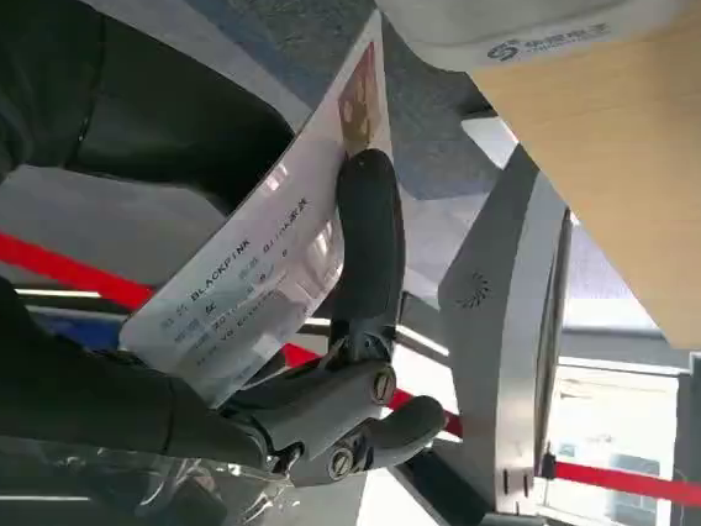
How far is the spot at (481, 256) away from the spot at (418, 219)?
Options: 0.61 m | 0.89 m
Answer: 0.89 m
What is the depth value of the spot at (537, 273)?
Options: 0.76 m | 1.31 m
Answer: 1.31 m
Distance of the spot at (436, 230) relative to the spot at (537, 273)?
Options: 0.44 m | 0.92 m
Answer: 0.92 m
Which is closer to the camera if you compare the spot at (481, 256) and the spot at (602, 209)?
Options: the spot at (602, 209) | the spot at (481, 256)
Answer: the spot at (602, 209)
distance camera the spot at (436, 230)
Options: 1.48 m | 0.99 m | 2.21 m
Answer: 2.21 m
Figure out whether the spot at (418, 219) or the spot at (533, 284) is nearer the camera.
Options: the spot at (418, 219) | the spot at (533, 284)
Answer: the spot at (533, 284)
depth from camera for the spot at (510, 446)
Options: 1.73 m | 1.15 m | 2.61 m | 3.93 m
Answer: 1.15 m
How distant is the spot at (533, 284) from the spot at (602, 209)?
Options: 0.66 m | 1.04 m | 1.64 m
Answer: 1.04 m
